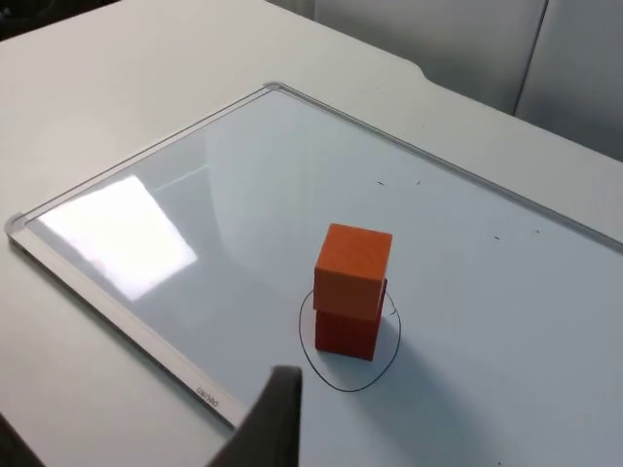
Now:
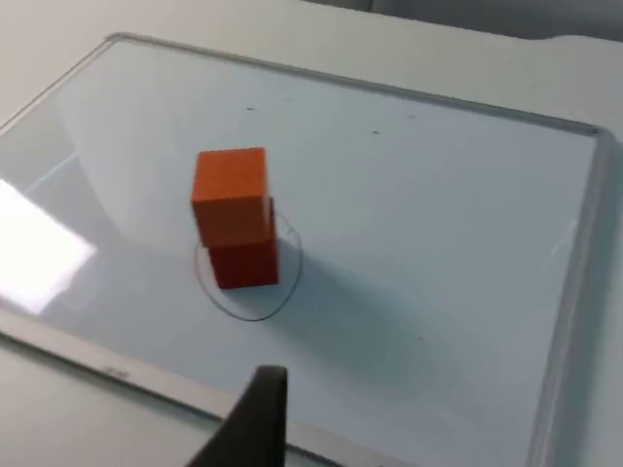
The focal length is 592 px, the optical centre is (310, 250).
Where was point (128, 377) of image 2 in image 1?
[217, 407]
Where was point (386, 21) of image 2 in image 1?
[529, 129]
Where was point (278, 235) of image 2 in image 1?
[382, 315]
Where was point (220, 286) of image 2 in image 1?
[317, 346]
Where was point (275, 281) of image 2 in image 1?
[370, 358]
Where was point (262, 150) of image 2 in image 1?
[389, 237]
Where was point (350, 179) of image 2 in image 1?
[461, 276]
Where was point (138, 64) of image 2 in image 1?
[288, 116]
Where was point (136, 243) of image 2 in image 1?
[249, 284]
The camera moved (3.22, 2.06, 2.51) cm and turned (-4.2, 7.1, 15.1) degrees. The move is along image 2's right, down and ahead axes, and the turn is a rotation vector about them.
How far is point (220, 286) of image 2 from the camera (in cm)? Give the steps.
In image 1: (317, 346)
Lens distortion: small
Without the rotation = (317, 346) rotated by (4.2, -7.1, -15.1) degrees = (264, 307)
Shift in x = 264 - 220 = 44 px
Pixels from centre = 264 - 310 = -46 px
Depth = (focal length × move right - pixels from centre × move ahead) / shift = (592 × 3.22 - (-46) × 2.51) / 44 = (1906.24 - (-115.46)) / 44 = 2021.7 / 44 = 45.9 cm
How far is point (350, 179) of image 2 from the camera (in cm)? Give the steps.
In image 1: (461, 276)
Lens distortion: small
Without the rotation = (461, 276) rotated by (4.2, -7.1, -15.1) degrees = (382, 203)
Shift in x = 382 - 350 = 32 px
Pixels from centre = 382 - 310 = 72 px
Depth = (focal length × move right - pixels from centre × move ahead) / shift = (592 × 3.22 - 72 × 2.51) / 32 = (1906.24 - 180.72) / 32 = 1725.52 / 32 = 53.9 cm
